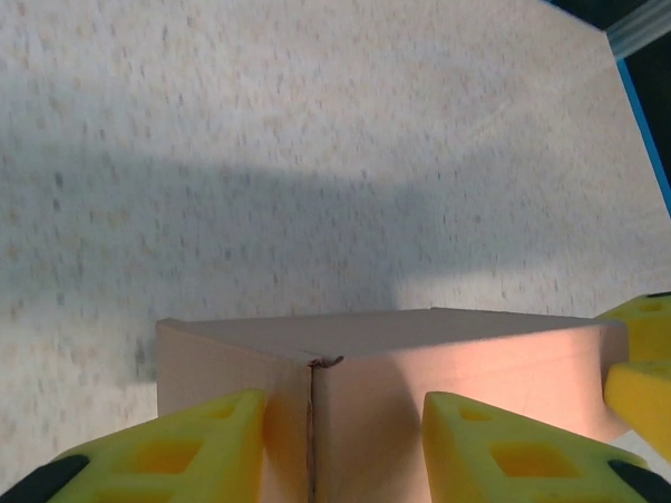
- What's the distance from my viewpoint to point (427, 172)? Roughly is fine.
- About 13 inches
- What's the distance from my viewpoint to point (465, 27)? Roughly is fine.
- About 16 inches
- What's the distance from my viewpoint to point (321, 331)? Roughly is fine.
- About 5 inches
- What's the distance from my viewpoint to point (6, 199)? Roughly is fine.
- About 7 inches
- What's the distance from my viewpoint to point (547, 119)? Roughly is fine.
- About 18 inches
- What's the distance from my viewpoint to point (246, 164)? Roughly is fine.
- About 9 inches
